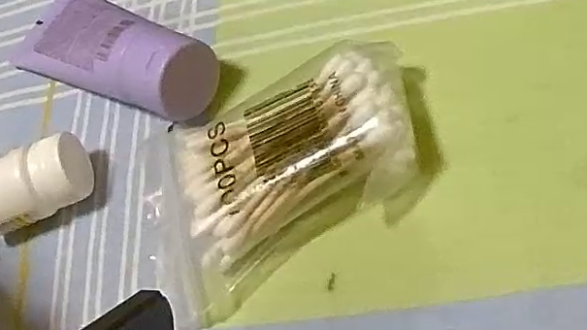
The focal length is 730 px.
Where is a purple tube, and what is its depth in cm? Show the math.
Pixel: (90, 44)
Opposite edges: (105, 96), (133, 14)
Size in pixels = sqrt((133 - 105)^2 + (96 - 14)^2) = 87 px
True size ≈ 3.0 cm
Distance = focal length * true size / size in pixels = 730 * 3.0 / 87 = 25.2 cm
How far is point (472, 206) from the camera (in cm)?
21.6
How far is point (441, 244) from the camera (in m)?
0.212
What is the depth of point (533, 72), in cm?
23.2
